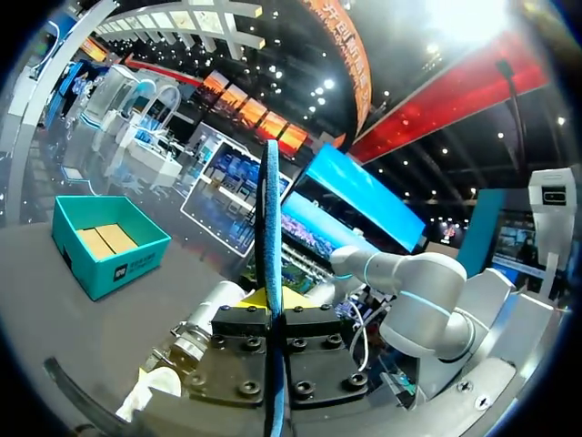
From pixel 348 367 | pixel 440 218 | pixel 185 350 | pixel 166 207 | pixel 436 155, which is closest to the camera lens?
pixel 348 367

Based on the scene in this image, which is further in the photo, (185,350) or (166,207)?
(166,207)

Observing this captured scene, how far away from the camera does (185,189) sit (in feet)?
14.75

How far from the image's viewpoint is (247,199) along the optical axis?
5502mm

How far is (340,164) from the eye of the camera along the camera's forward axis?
2272 millimetres

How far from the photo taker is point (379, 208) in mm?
2255

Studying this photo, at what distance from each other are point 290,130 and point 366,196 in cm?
447.0

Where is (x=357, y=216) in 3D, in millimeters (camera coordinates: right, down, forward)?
(936, -21, 2345)

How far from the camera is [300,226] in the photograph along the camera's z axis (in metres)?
2.25

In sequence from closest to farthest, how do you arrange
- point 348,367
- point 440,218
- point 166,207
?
point 348,367, point 166,207, point 440,218

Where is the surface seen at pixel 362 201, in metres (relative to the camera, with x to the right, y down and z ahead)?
(0.966, -0.201, 2.256)

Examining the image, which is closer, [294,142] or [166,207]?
[166,207]

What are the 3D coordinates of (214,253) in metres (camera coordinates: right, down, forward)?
(-1.130, 0.572, 2.918)

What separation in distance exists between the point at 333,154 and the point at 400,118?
2779mm

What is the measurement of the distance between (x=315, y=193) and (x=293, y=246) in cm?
71.2

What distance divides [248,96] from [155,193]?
459.5 cm

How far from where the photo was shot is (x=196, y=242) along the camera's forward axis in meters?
2.86

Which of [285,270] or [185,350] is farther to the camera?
[285,270]

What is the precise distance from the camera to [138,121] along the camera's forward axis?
3680 mm

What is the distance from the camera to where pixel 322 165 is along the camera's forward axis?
2271mm

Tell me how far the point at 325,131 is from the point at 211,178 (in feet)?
12.92

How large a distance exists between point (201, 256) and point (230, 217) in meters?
2.29

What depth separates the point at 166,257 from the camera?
72.2 cm
